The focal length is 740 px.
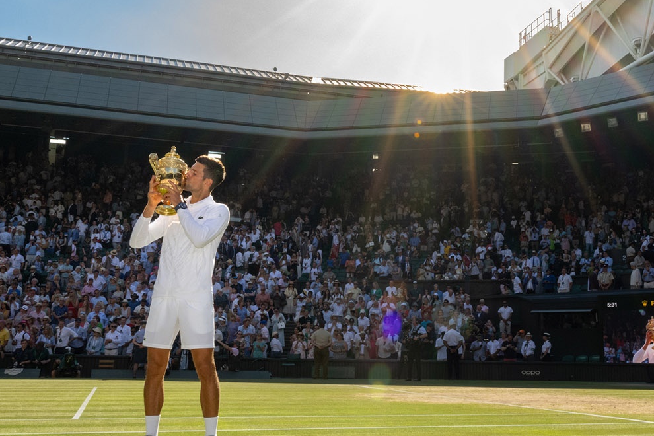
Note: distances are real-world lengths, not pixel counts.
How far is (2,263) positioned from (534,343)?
60.3 feet

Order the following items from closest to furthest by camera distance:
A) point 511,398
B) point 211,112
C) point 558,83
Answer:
point 511,398 < point 211,112 < point 558,83

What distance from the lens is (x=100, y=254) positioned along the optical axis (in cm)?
2698

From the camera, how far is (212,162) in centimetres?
564

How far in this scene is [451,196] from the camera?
114 feet

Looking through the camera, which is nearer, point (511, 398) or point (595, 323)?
point (511, 398)

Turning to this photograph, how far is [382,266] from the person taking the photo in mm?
28809

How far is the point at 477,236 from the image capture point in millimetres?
31021

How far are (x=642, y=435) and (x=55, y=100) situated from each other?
2851 centimetres

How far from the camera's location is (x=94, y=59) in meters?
36.5

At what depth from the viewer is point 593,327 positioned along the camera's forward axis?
26415 millimetres

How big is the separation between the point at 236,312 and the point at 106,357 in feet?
15.0

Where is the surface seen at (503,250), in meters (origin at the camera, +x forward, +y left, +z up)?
(29.85, -6.99, -1.27)

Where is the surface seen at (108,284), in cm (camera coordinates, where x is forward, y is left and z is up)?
(2442, 725, -220)

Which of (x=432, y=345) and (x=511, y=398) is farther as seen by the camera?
(x=432, y=345)

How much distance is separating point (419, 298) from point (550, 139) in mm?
12693

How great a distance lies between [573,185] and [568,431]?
1128 inches

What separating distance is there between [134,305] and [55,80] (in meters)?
12.8

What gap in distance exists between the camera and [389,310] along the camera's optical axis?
24.5m

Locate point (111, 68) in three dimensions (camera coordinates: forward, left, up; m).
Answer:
(36.79, 10.82, 7.51)

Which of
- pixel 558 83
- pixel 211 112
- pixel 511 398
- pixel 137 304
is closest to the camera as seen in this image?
pixel 511 398

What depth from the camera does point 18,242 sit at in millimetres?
26675

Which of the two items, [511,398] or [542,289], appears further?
[542,289]
